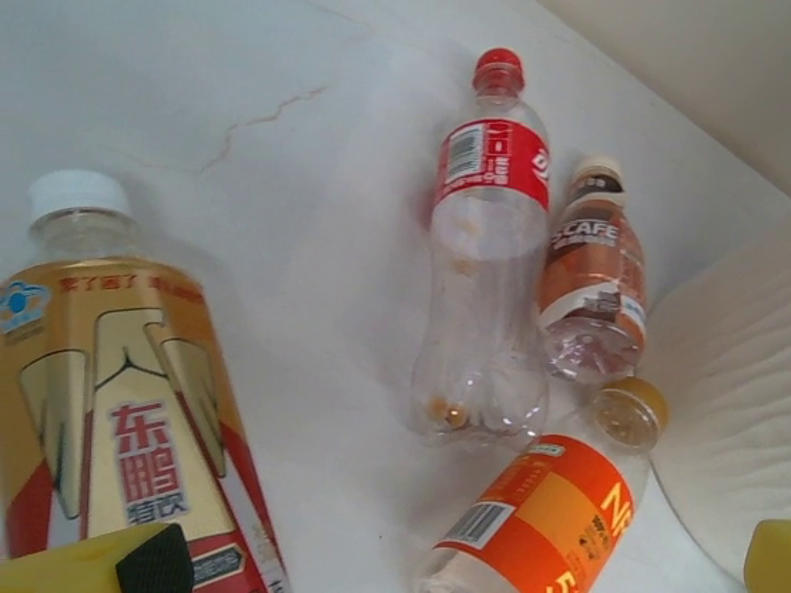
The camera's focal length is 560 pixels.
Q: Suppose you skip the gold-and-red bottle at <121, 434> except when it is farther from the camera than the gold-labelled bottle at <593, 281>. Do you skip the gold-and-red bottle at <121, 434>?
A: yes
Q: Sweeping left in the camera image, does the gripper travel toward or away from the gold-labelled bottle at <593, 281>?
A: away from
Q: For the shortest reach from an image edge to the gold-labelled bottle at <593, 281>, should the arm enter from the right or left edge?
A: right
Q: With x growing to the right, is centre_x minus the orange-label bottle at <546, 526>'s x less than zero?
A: yes
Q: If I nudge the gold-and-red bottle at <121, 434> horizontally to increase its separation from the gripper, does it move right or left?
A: left
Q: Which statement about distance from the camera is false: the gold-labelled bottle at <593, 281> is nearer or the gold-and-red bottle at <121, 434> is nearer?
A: the gold-labelled bottle is nearer
